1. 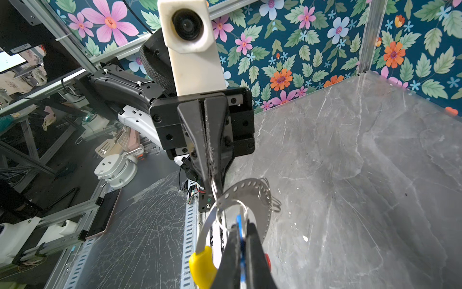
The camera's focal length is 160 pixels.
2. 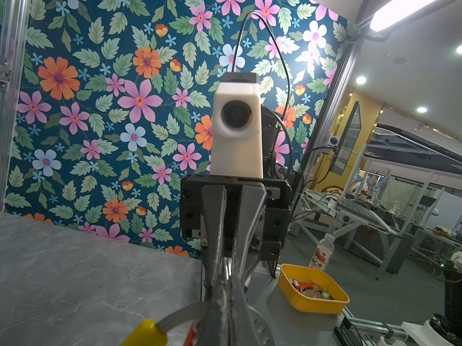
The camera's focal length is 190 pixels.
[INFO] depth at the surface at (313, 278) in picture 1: 333 mm
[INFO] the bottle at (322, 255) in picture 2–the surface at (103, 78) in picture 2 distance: 1058 mm
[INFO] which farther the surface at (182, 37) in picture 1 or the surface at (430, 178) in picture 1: the surface at (430, 178) in picture 1
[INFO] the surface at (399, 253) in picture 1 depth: 319 mm
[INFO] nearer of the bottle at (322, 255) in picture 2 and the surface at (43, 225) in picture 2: the surface at (43, 225) in picture 2
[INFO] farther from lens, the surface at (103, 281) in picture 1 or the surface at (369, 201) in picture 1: the surface at (103, 281) in picture 1
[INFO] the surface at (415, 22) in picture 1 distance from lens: 512 mm
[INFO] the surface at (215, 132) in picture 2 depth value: 156 mm
